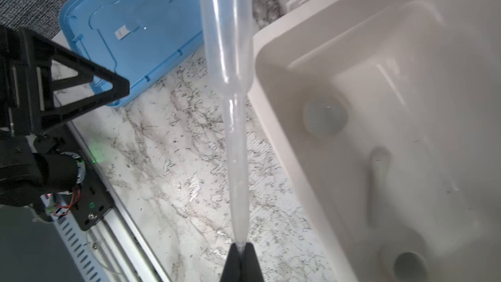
**Question:** Imagine arms parked at each side of the frame. Which arm, left or right, would need to stretch more to reach the pestle?
**Answer:** left

**Question:** Which direction of camera yaw, left or right, would bring the pestle closer to the middle of the image?
**Answer:** right

